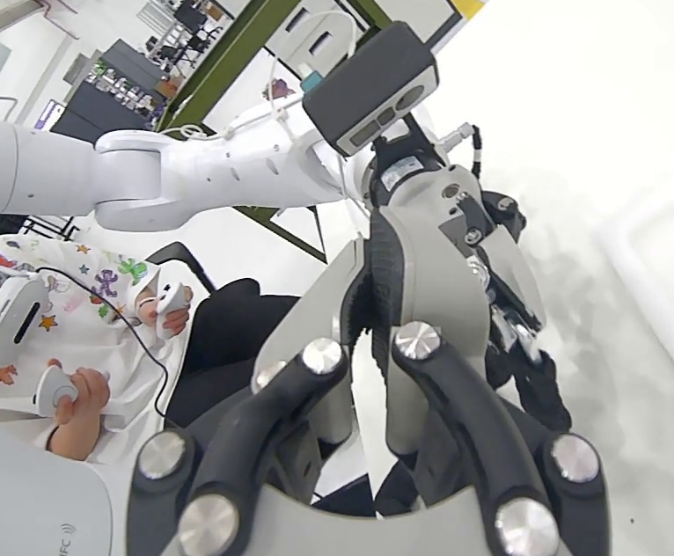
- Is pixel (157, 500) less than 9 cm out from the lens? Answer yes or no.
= yes
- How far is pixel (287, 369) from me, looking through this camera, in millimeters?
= 82
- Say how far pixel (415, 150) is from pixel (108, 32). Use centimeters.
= 716.8
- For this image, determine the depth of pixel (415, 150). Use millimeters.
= 290
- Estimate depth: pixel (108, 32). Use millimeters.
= 5744
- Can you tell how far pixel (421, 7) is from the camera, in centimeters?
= 162.8
